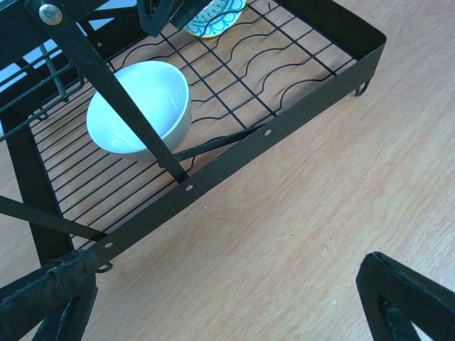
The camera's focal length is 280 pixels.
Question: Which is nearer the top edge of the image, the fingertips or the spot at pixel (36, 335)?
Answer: the fingertips

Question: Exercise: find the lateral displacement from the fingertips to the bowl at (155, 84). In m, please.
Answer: left: 0.089 m

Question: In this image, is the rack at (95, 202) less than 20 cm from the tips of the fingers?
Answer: no

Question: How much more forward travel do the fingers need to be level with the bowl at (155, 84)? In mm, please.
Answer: 270 mm

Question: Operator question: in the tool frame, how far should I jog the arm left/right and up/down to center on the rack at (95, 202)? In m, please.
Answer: left: 0.171 m and down: 0.122 m

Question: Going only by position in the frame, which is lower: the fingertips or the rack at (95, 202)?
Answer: the fingertips

